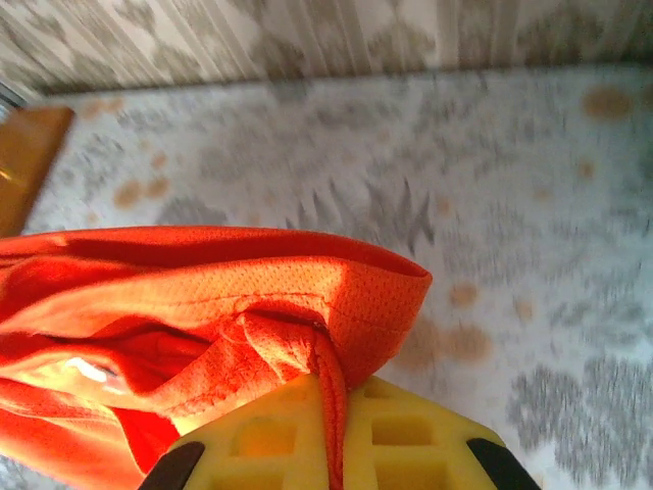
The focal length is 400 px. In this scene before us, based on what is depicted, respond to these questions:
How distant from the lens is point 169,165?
46.6cm

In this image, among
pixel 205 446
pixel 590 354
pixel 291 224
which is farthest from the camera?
pixel 291 224

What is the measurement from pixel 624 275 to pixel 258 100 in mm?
396

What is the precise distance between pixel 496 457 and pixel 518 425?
0.855 feet

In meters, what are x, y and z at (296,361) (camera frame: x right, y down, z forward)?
(-0.007, 0.026, 0.088)

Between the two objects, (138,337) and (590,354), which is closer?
(138,337)

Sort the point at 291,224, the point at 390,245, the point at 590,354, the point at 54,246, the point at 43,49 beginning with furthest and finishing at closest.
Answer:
the point at 43,49
the point at 291,224
the point at 390,245
the point at 590,354
the point at 54,246

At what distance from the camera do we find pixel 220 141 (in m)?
0.46

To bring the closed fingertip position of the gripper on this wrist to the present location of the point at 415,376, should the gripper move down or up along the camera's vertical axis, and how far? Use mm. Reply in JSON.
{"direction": "down", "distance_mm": 66}

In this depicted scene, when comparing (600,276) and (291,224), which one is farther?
(291,224)

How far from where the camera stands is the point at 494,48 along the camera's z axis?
0.38 meters

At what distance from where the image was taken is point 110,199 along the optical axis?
0.47 metres

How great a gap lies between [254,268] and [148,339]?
0.04 meters

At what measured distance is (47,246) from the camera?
10.8 centimetres

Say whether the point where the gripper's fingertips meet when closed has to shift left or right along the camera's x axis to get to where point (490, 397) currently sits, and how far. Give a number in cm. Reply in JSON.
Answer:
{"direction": "right", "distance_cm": 11.5}

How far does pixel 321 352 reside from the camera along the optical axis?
0.08 metres

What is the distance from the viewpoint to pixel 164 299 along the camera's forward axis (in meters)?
0.10

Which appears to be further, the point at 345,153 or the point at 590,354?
the point at 345,153

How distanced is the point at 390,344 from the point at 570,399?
25.6 cm

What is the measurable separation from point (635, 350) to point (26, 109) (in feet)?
2.52

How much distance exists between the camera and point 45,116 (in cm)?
55.3

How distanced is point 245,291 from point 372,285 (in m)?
0.03

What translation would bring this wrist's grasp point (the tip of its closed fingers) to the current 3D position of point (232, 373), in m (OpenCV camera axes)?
(-0.026, -0.003, 0.007)

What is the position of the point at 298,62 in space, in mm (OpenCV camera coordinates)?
(-35, -205, 448)

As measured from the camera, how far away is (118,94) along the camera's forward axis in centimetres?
54.5

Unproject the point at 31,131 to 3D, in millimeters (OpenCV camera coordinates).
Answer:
(-414, -157, 546)

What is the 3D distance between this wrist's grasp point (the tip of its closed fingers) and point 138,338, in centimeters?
5.8
